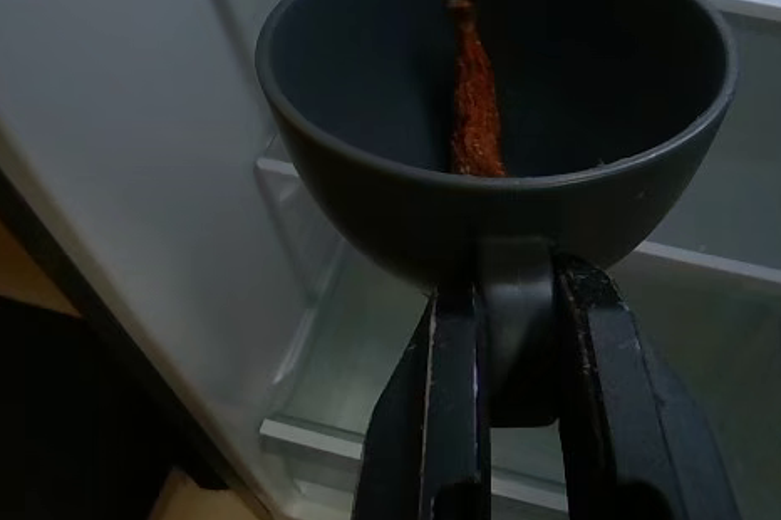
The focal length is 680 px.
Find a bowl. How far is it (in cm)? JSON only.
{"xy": [495, 101], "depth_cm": 17.1}
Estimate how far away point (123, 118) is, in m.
0.322
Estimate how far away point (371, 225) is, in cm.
11.5
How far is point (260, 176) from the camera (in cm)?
46.4
